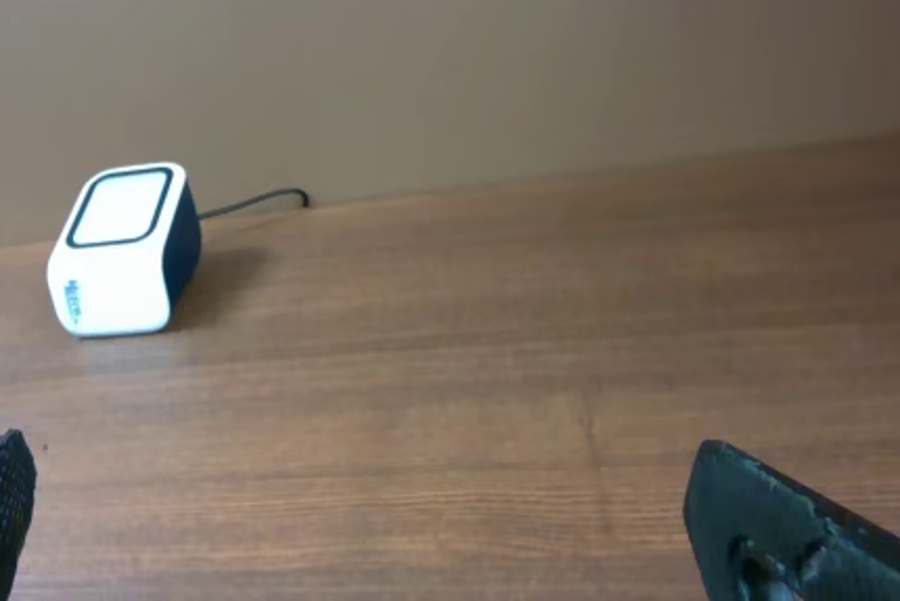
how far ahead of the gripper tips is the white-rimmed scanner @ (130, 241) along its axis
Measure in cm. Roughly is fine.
~36 cm

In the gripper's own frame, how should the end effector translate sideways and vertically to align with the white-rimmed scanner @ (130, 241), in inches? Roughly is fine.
7 in left, 6 in down

